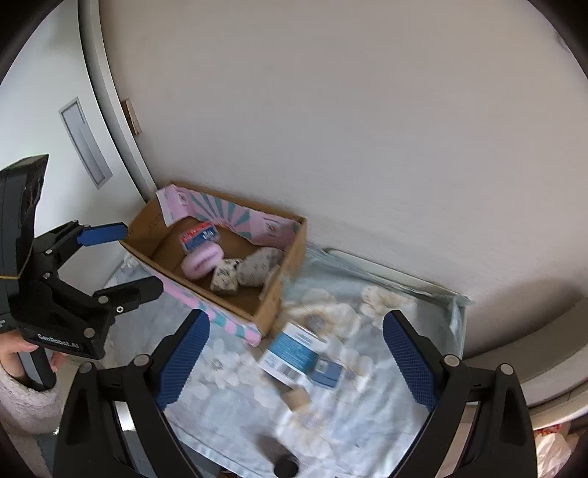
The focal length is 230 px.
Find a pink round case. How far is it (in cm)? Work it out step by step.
Position in the image: (201, 262)
Opposite edges: (195, 249), (210, 272)
Size in pixels = √((210 − 195)² + (272 − 249)²) = 27 px
True size ≈ 4.9 cm
Depth = focal length × true size / size in pixels = 230 × 4.9 / 27 = 41.7 cm
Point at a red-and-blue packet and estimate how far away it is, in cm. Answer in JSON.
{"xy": [199, 234], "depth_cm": 41.0}
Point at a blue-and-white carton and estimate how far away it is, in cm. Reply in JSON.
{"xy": [292, 351], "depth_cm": 29.9}
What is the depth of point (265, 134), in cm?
28.7
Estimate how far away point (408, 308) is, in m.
0.344
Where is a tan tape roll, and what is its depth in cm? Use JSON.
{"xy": [296, 399], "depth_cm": 26.8}
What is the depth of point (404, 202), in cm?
25.4
